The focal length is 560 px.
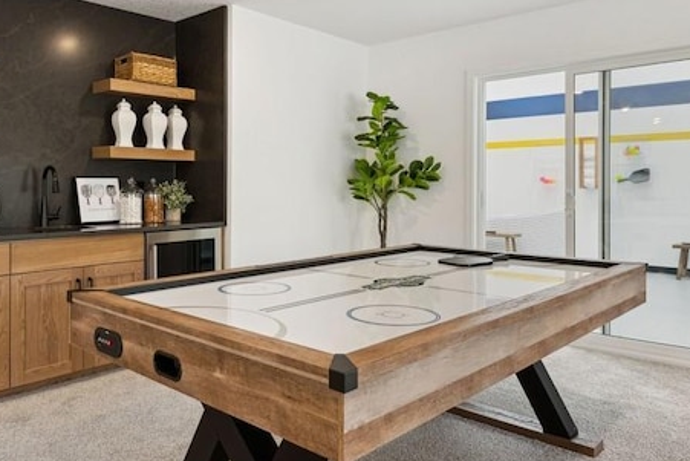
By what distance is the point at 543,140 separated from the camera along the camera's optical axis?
178 inches

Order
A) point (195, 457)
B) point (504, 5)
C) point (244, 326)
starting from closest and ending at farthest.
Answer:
1. point (244, 326)
2. point (195, 457)
3. point (504, 5)

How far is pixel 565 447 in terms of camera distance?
2.61 m

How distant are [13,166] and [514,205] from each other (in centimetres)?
375

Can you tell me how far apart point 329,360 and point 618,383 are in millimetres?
2970

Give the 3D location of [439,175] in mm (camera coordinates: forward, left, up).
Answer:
(4868, -804, 480)

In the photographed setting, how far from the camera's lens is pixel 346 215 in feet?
16.9

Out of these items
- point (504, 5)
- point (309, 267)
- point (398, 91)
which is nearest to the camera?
point (309, 267)

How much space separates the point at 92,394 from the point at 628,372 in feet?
10.6

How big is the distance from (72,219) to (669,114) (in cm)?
418

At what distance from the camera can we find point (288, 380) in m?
1.16

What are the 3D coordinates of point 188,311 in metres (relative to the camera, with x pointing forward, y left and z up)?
(1.60, 0.45, -0.23)

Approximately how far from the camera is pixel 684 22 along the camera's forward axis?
3.74 meters

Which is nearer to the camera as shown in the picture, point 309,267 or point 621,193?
point 309,267

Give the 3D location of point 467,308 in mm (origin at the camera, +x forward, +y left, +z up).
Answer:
(1760, -367, -233)

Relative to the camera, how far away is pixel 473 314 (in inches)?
62.4

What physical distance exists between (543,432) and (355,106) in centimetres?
333

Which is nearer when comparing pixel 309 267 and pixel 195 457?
pixel 195 457

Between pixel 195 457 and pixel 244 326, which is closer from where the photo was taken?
pixel 244 326

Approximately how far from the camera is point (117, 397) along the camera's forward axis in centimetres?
306

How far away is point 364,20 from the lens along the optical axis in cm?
443

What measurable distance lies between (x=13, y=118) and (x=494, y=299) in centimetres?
317

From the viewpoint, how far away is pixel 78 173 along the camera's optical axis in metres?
3.79
